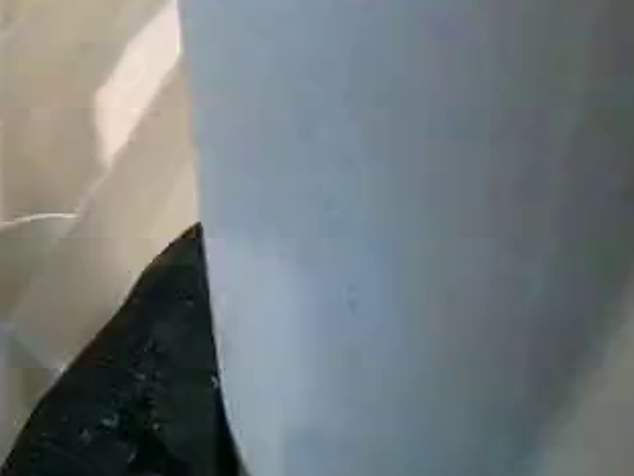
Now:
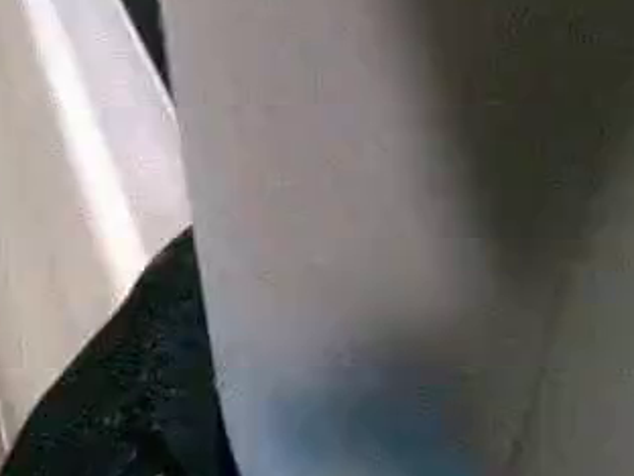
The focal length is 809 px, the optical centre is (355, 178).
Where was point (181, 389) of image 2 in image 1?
on the gripper
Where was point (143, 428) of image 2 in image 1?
on the gripper
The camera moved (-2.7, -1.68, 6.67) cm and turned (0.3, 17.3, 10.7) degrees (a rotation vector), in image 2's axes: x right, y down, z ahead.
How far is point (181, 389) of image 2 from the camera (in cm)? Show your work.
In image 1: it moves with the camera, so can't triangulate
Depth by eye ≈ 7.1 cm
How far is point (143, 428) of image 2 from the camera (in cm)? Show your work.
In image 1: it moves with the camera, so can't triangulate
Depth by eye ≈ 6.7 cm
